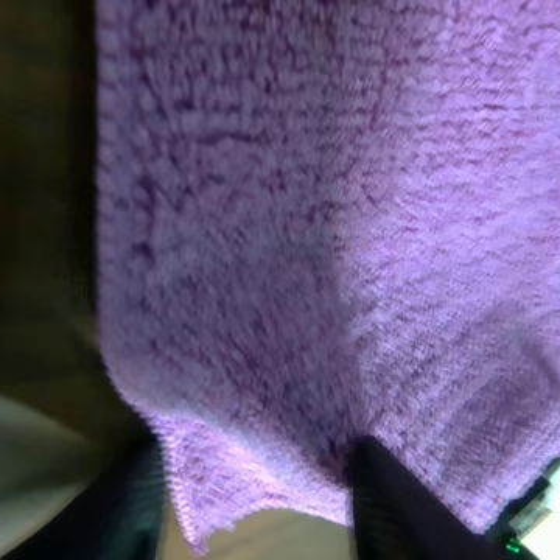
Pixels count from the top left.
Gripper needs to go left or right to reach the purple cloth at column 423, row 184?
right

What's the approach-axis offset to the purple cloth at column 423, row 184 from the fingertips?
about 0.9 inches

